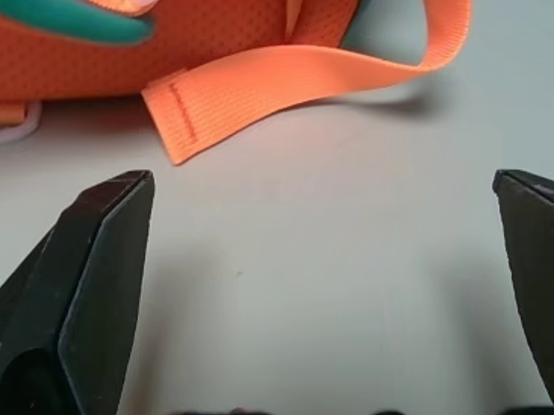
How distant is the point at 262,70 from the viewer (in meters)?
0.198

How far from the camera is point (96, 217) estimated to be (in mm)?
100

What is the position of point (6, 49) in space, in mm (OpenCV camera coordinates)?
(-74, -43, 160)

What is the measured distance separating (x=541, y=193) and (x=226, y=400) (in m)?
0.077

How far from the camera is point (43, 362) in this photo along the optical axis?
78 mm

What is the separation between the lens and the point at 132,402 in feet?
0.424

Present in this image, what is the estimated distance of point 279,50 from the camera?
198 millimetres

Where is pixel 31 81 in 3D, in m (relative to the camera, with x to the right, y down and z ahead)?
(-0.072, -0.037, 0.172)

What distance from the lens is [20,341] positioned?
78 mm

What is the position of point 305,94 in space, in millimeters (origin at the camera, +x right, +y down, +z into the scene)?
(10, -39, 205)

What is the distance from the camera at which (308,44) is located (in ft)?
0.664

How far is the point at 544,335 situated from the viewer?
105 millimetres

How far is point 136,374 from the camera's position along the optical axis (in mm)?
133

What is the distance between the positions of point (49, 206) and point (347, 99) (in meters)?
0.111
